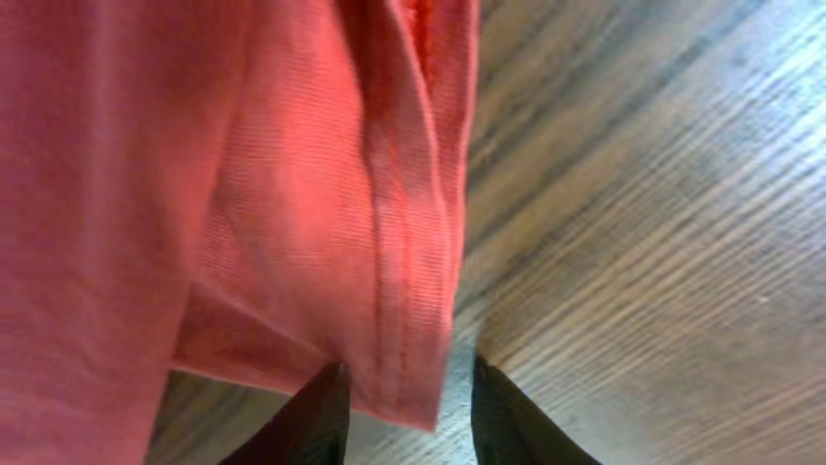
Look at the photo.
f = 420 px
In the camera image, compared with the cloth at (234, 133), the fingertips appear lower.
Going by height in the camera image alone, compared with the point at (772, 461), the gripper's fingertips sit higher.
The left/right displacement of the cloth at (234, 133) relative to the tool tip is 3.3 centimeters left.
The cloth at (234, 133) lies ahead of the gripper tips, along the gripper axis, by 0.8 centimeters.
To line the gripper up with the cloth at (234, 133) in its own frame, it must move 5.5 centimeters up.
